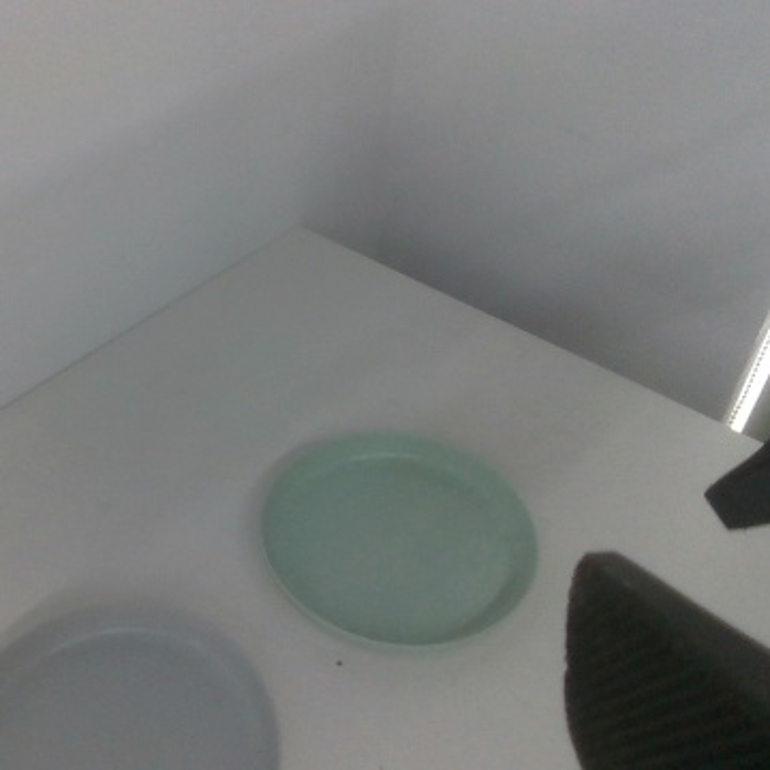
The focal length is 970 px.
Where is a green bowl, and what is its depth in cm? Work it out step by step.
Pixel: (398, 531)
Opposite edges: (264, 540), (535, 540)
Apparent size = 535 - 264 = 271 px
Actual size ≈ 18.4 cm
Distance = focal length * actual size / apparent size = 970 * 18.4 / 271 = 65.9 cm
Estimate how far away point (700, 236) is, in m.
0.845
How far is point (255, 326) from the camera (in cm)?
85.2
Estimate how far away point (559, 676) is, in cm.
58.7
